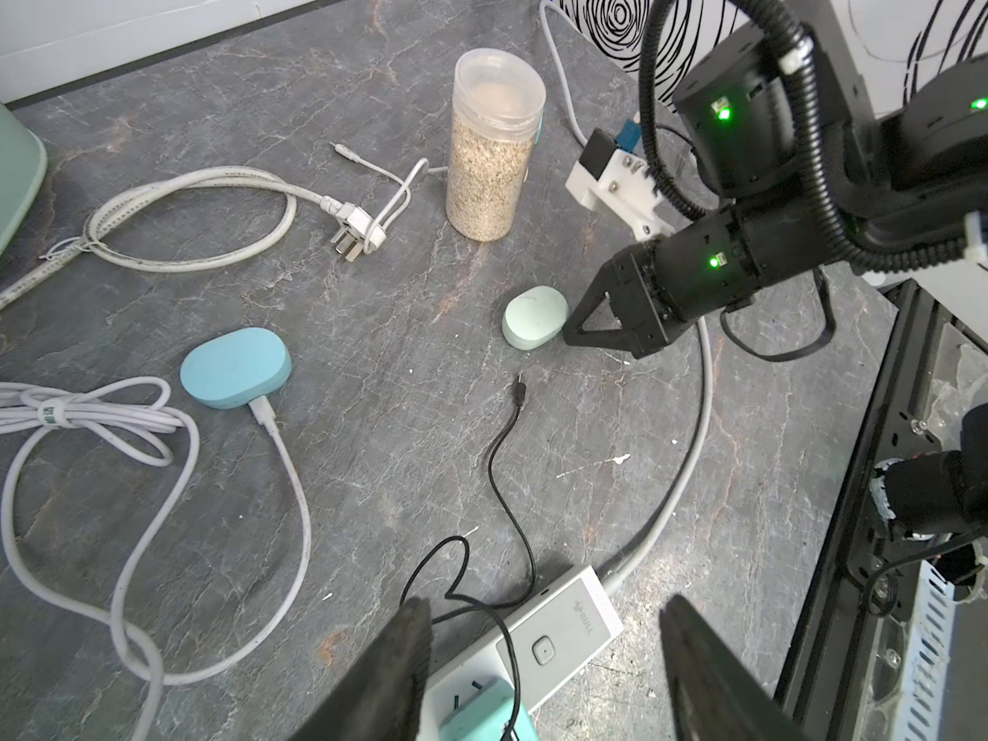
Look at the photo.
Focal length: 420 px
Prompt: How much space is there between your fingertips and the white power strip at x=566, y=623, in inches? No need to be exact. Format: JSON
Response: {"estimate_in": 8}

